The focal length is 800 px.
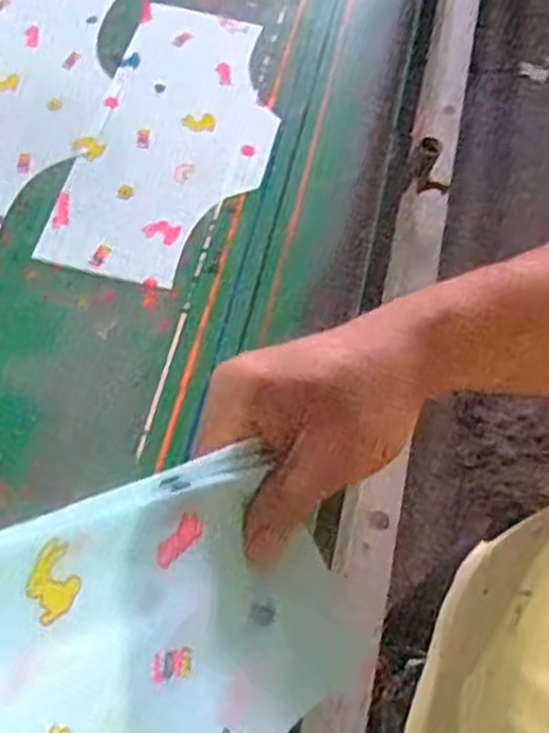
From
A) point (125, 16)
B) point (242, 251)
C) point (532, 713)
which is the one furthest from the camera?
point (125, 16)

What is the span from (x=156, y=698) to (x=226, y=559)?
66 mm

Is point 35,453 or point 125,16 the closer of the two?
point 35,453

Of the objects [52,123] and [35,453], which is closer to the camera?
[35,453]

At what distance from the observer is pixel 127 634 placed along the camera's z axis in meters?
0.299

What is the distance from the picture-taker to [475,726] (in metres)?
0.371

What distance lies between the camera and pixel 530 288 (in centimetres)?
38.6

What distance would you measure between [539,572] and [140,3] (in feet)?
2.138

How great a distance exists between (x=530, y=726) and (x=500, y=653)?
3.8cm

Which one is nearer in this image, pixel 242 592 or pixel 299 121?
pixel 242 592

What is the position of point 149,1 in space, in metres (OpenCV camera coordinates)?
(-0.125, -0.365, 0.771)

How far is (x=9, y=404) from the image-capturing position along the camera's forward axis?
58.5cm

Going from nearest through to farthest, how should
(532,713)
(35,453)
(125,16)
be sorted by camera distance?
(532,713) → (35,453) → (125,16)

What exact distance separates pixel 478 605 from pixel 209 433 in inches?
6.56

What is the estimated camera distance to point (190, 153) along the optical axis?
0.683m

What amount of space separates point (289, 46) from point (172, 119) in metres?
0.147

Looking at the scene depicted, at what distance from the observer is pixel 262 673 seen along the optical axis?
0.346m

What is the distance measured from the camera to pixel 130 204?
655mm

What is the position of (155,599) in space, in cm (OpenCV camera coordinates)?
(-4.8, 9.2, 31.5)

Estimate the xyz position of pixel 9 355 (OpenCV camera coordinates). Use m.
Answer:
(-0.205, -0.008, 0.596)

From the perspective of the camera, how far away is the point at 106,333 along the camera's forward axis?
60.4 centimetres

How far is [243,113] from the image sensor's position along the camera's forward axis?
71.7 centimetres

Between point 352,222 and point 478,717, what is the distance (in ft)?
1.451
